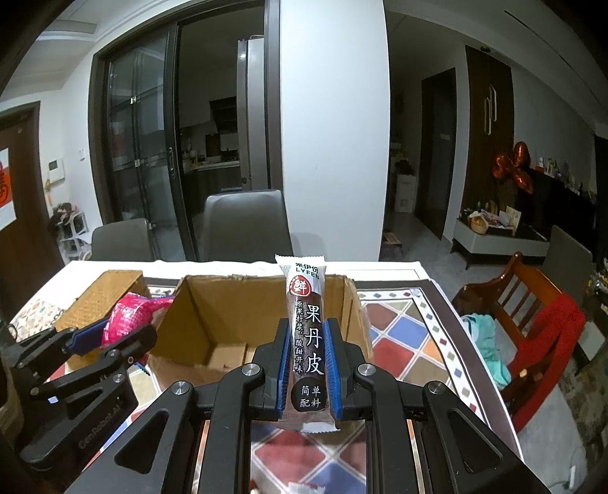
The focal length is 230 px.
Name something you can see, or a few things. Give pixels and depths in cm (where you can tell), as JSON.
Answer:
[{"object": "wooden chair", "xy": [532, 304]}, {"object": "long brown fruit-leather stick", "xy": [307, 334], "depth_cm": 10.8}]

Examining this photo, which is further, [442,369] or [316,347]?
[442,369]

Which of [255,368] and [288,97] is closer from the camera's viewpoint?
[255,368]

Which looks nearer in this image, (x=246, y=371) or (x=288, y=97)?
(x=246, y=371)

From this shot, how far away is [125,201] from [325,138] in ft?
5.26

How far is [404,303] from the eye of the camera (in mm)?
477

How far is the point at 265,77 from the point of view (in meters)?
0.98

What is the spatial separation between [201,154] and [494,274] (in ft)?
14.19

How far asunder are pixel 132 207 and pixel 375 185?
180.7cm

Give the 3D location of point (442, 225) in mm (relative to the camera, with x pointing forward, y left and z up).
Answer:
(2480, -1621, 431)

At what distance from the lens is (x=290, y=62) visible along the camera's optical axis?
0.91 meters

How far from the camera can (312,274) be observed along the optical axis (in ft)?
0.44

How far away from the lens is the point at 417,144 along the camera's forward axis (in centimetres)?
285.5

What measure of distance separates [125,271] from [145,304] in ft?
1.38

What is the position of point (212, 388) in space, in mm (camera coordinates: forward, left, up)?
(68, 33, -44)

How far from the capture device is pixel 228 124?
3.00m

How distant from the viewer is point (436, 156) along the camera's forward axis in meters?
2.49

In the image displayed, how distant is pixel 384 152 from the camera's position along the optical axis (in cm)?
115.9
